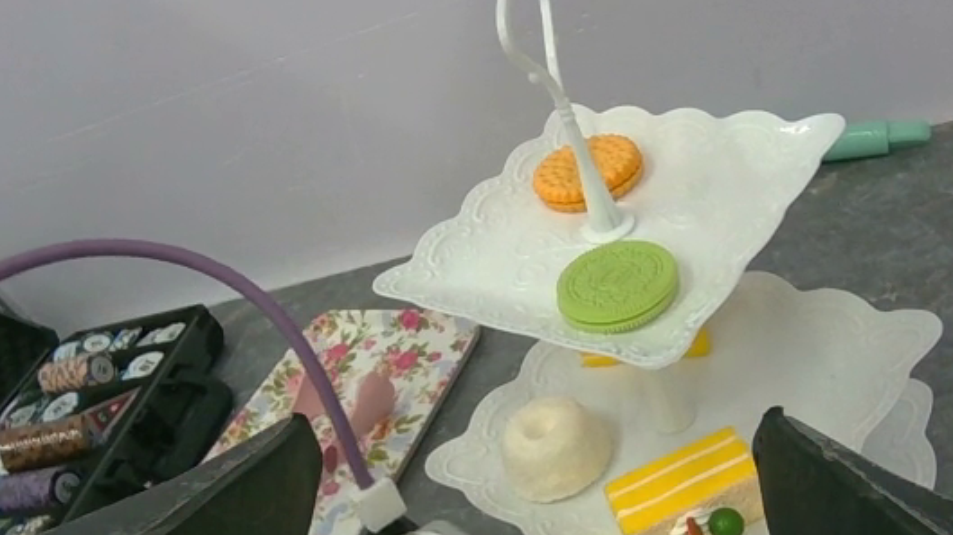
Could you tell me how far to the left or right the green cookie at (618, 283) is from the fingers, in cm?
right 3
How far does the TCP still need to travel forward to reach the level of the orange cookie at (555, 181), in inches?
7
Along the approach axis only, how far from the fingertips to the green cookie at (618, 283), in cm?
11
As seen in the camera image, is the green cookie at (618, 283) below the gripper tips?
no
